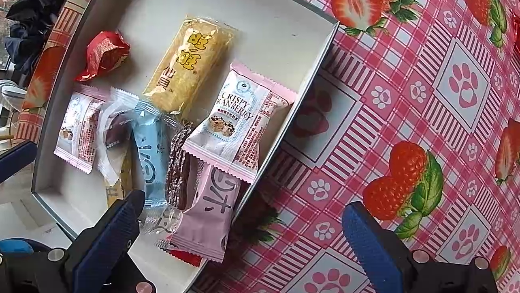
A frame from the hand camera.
Along whichever side is longest, how long is the yellow rice cracker at <190, 67>?
A: 3.1 inches
B: 4.6 inches
Answer:
A
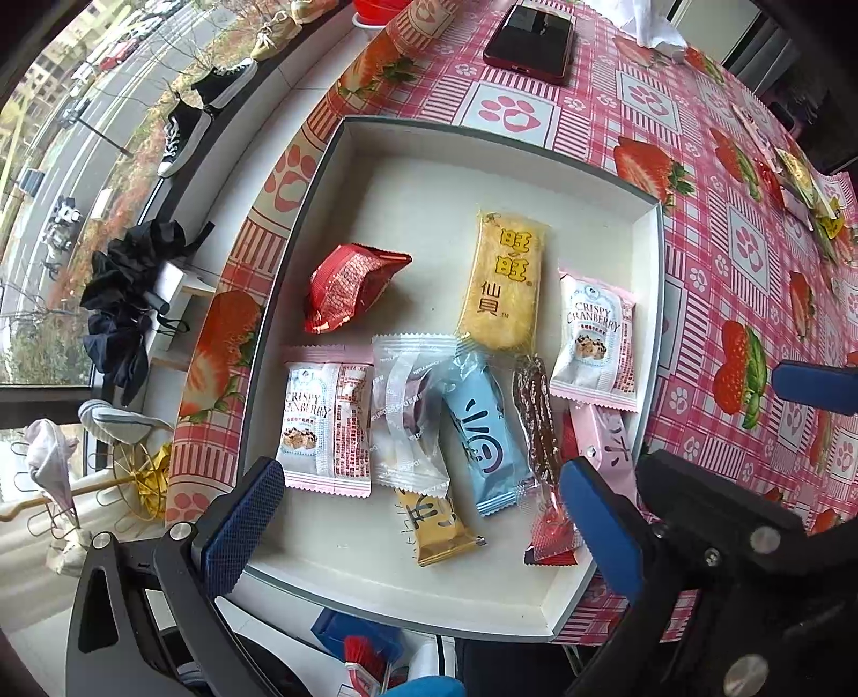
Along whichever side is longest, how long is the red packet at <349, 286>?
A: 2.3 inches
B: 1.5 inches
Answer:
A
